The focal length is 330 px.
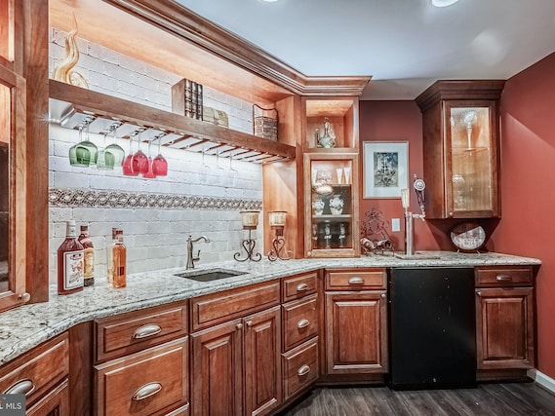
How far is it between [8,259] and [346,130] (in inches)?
102

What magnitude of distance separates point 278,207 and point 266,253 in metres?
0.42

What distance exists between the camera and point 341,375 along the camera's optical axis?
251 cm

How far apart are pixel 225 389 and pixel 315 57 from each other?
223 centimetres

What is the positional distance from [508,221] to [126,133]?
3096 mm

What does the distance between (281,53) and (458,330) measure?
94.6 inches

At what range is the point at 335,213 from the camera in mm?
2862

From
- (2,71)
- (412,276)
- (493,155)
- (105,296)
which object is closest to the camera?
(2,71)

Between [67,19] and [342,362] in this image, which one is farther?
[342,362]

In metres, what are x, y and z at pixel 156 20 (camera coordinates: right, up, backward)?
(-0.64, 0.99, -1.71)

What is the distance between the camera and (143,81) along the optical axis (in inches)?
80.4

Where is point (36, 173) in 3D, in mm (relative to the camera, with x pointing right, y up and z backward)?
(-1016, 144, -1353)

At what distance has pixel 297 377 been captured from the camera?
2.19m

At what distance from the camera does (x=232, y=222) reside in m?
2.61

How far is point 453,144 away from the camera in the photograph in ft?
9.72

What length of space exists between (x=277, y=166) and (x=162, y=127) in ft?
3.96

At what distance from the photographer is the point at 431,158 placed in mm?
3105

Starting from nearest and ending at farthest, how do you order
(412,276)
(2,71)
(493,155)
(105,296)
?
1. (2,71)
2. (105,296)
3. (412,276)
4. (493,155)

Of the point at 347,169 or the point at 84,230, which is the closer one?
the point at 84,230

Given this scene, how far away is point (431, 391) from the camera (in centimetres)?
244

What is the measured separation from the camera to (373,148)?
324 cm

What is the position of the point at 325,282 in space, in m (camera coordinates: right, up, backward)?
(0.36, -0.56, -2.48)
